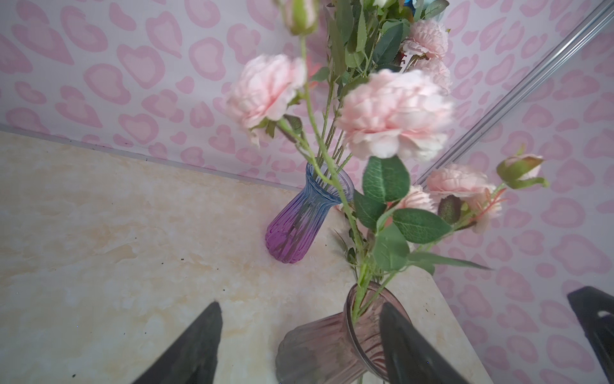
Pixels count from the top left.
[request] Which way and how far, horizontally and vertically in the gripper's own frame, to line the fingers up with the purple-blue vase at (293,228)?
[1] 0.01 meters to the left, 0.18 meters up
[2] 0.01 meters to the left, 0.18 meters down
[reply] 2
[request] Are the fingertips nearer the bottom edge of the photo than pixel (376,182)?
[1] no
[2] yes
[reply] 2
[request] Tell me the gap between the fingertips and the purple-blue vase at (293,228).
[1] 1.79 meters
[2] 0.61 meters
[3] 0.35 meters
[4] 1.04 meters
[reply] 3
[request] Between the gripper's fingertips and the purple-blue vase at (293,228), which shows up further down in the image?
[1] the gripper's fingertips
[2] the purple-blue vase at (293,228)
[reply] 1
